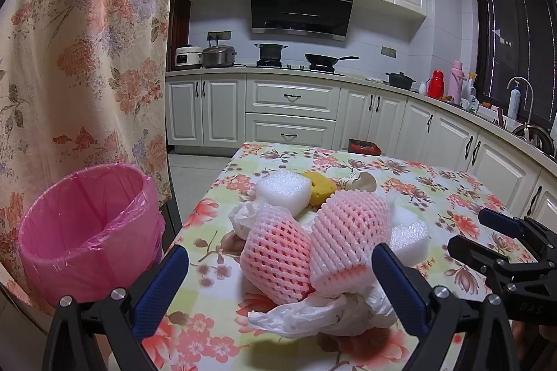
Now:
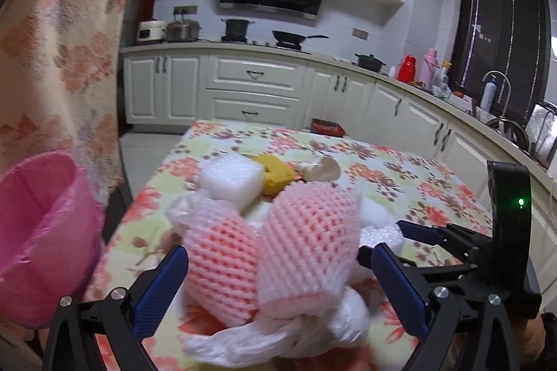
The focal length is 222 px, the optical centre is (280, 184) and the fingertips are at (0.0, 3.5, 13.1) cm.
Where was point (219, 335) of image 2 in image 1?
[277, 310]
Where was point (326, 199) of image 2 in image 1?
[364, 200]
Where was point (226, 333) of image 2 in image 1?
[283, 308]
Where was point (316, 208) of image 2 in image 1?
[356, 205]
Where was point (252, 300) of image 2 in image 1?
[305, 283]
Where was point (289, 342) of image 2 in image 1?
[335, 315]
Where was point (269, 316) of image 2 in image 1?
[319, 292]
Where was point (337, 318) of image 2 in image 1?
[374, 294]
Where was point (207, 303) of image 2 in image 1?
[266, 286]
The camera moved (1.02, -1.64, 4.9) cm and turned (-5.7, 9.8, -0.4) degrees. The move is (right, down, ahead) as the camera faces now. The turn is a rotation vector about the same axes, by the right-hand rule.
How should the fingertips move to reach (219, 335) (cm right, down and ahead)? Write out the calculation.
In image 1: (277, 310)
Lens distortion: too large to triangulate
Estimated depth ≈ 11.7 cm
Right of the camera ≈ -4.0 cm
Down from the camera ≈ 9.9 cm
Offset = (right, down, depth) - fingertips = (-4.0, 9.9, 11.7) - (0.0, 3.5, 13.1) = (-4.0, 6.4, -1.4) cm
Between the fingers? no
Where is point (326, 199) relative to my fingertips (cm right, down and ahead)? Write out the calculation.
In image 1: (364, 200)
Lens distortion: small
Without the rotation = (364, 200) rotated by (5.7, -9.8, 0.4) degrees = (323, 178)
Disparity in y = 178 - 199 = -21 px
Pixels from centre = 178 - 184 = -6 px
Depth = (focal length * move down - pixels from centre * move ahead) / disparity = (222 * (-1.64) - (-6) * 4.9) / (-21) = (-364.08 - (-29.4)) / (-21) = -334.68 / (-21) = 15.9 cm
Right of the camera = (x - centre x) * depth / focal length = (326 - 280) * 15.9 / 222 = 3.3 cm
Down from the camera = (y - centre y) * depth / focal length = (199 - 184) * 15.9 / 222 = 1.1 cm
Offset = (right, down, depth) - fingertips = (3.3, 1.1, 15.9) - (0.0, 3.5, 13.1) = (3.3, -2.4, 2.8) cm
Between the fingers? no
